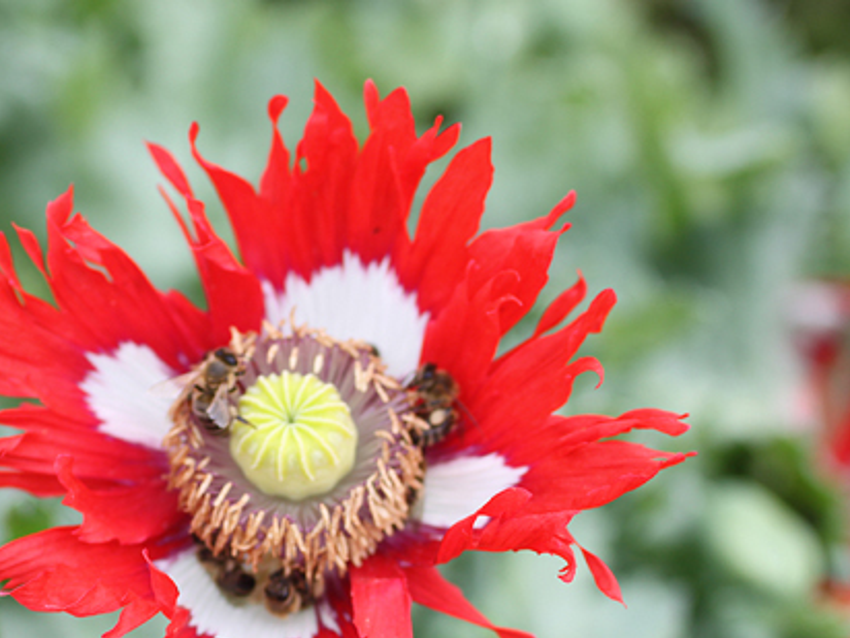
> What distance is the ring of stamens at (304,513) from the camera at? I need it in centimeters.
Its depth is about 22.7cm.
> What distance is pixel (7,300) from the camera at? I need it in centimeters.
Its depth is about 21.4cm.
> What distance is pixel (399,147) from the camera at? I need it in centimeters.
Its depth is about 21.6cm.
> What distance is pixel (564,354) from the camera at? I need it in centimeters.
Its depth is about 20.8cm.
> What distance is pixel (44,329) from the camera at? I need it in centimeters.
Its depth is about 21.9cm.
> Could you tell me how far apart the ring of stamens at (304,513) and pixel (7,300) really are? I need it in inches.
roughly 1.8in
